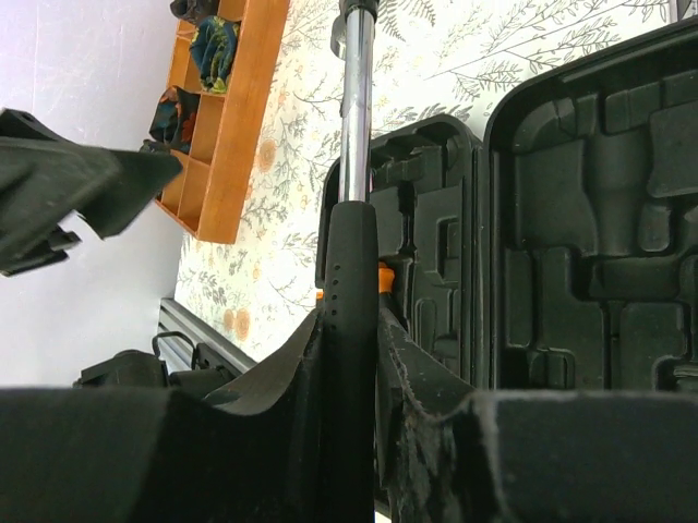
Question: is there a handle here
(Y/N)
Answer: Y.

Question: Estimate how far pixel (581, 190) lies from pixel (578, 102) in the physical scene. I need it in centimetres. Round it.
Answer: 5 centimeters.

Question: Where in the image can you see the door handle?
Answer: Not in this picture.

